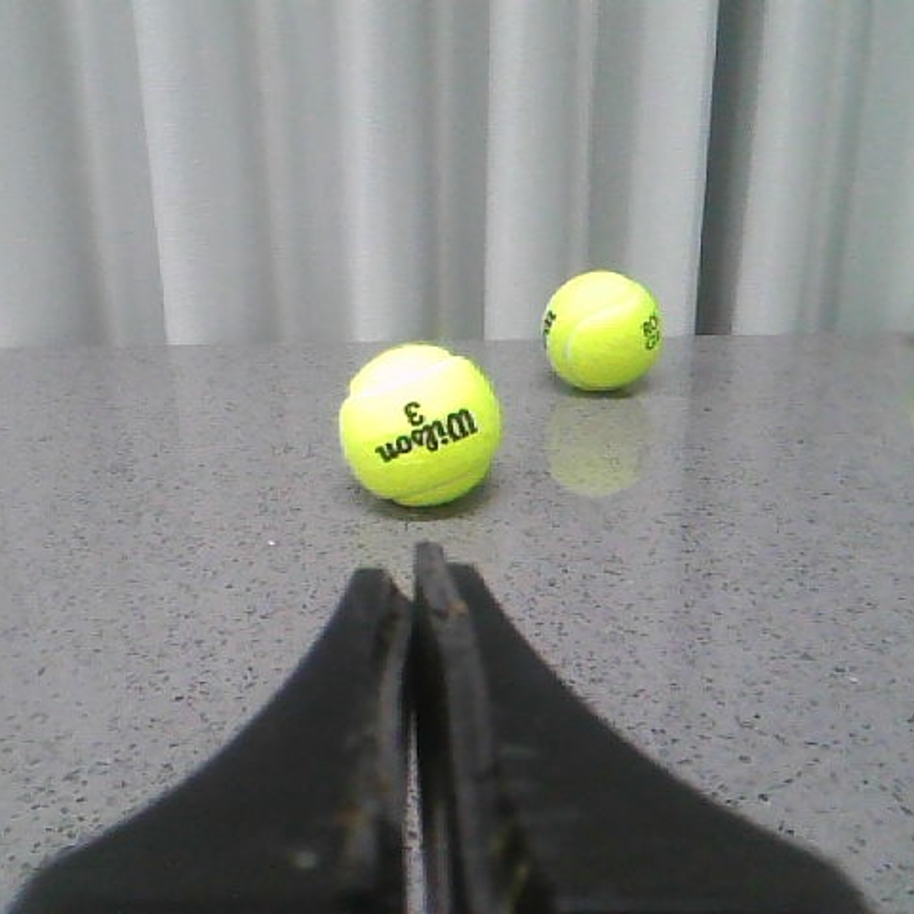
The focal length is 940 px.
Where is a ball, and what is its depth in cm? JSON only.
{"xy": [421, 410], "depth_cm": 35.9}
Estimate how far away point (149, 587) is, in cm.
33.1
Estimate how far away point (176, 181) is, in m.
0.617
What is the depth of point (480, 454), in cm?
37.1
